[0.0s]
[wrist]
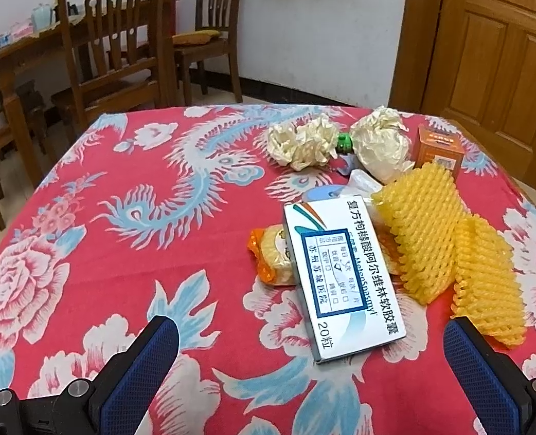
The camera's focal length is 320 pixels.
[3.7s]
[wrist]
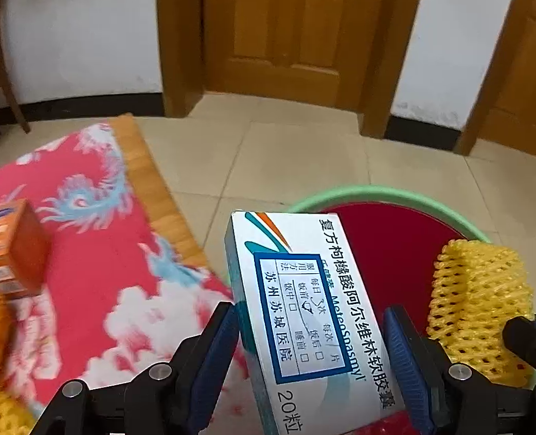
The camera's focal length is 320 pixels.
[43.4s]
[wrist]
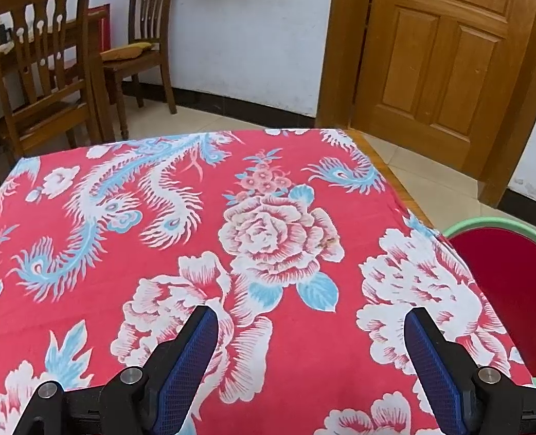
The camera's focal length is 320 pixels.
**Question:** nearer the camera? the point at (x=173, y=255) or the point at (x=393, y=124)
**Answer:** the point at (x=173, y=255)

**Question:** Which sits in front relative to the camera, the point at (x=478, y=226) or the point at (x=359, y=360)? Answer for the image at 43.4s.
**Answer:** the point at (x=359, y=360)

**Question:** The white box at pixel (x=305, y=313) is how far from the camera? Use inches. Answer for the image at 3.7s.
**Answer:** 4.1 inches

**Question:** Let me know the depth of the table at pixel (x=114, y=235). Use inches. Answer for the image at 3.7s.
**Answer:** 8.1 inches

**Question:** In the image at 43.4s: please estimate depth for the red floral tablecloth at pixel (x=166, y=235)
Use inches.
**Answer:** 11.5 inches

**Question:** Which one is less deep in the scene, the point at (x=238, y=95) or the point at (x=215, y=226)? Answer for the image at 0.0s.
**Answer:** the point at (x=215, y=226)

